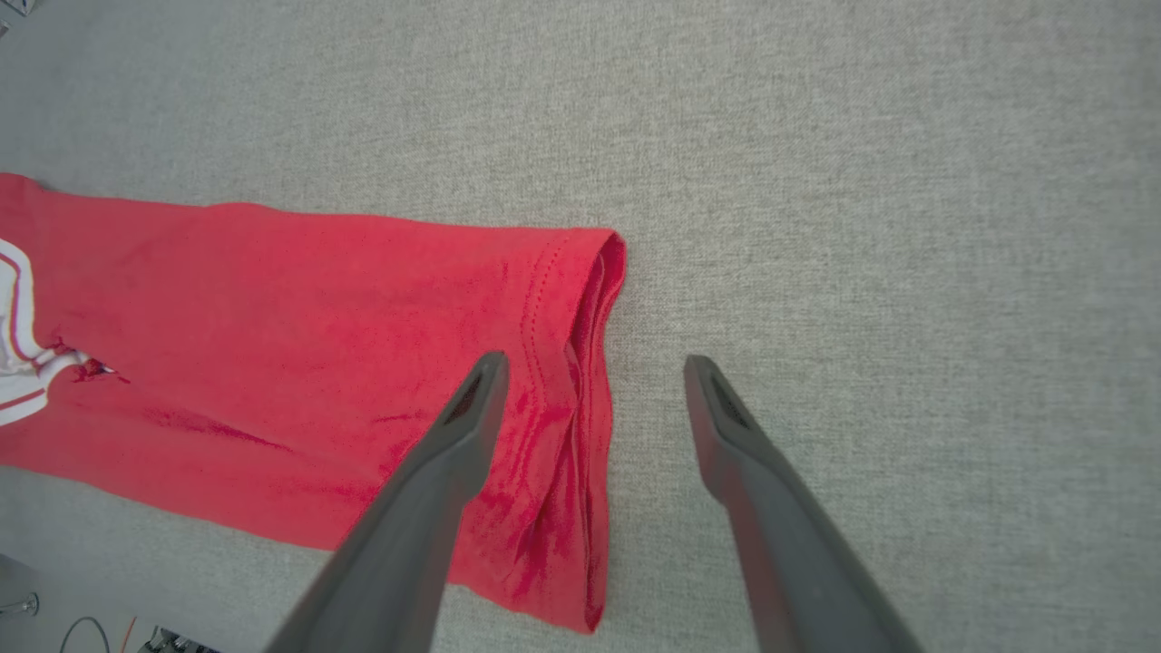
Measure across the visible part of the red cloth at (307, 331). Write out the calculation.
Actual size ≈ 13.7 cm
Edge pixels: (288, 541), (318, 215)
Size in pixels = sqrt((318 - 288)^2 + (541 - 215)^2) = 327 px
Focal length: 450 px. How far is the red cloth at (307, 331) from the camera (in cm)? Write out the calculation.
Distance = focal length * actual size / size in pixels = 450 * 13.7 / 327 = 18.9 cm
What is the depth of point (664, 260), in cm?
14.8
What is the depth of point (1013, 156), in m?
0.124
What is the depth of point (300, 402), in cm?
18.1
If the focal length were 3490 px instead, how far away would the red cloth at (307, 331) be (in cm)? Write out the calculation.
Distance = focal length * actual size / size in pixels = 3490 * 13.7 / 327 = 146.2 cm
